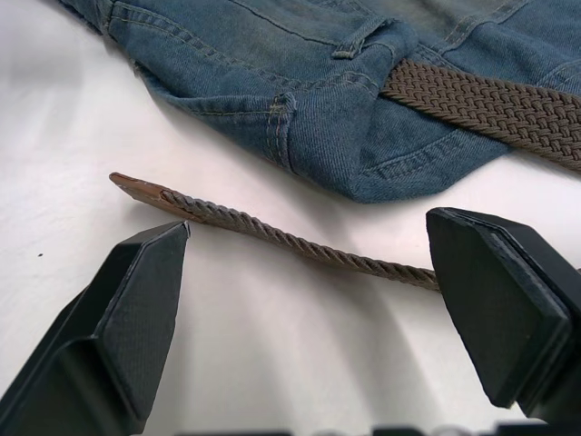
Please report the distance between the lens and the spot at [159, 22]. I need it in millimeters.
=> 221
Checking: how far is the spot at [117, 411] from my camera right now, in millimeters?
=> 63
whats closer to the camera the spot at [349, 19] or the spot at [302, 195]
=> spot at [302, 195]
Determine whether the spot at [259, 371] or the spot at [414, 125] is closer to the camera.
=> spot at [259, 371]
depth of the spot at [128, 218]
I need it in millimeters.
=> 163
